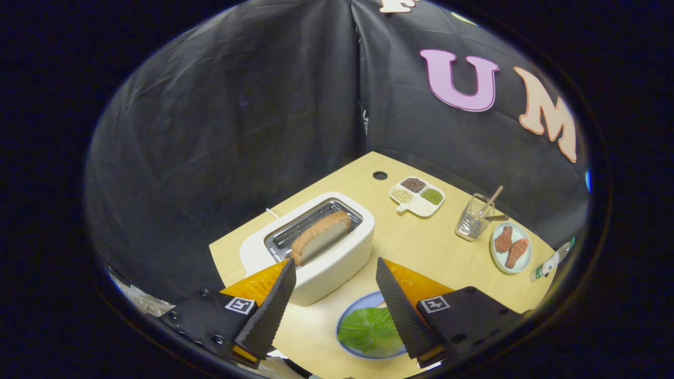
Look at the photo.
**Question:** Need to know if the toaster at (x=337, y=263) is further from the camera than the plate at (x=359, y=305).
Options: Yes | No
**Answer:** No

**Question:** I'm trying to figure out if pixel (x=222, y=158) or pixel (x=281, y=118) is closer to the camera. Which?
Options: pixel (x=222, y=158) | pixel (x=281, y=118)
**Answer:** pixel (x=222, y=158)

**Question:** distance camera pixel (x=289, y=239)
Options: 43.7 cm | 26.7 cm
**Answer:** 26.7 cm

